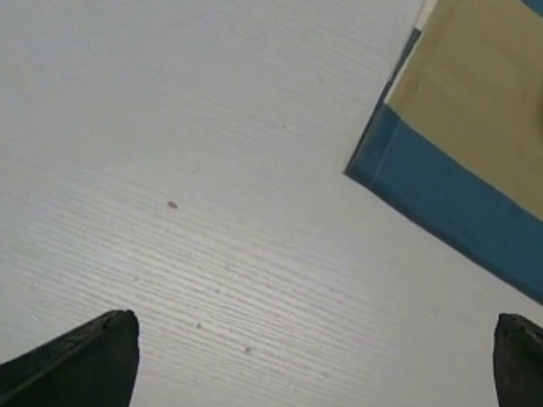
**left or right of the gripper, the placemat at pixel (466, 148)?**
That's right.

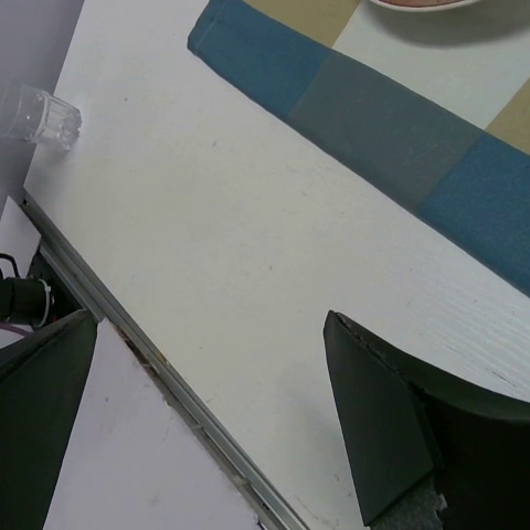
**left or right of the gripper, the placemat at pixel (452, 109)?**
That's right.

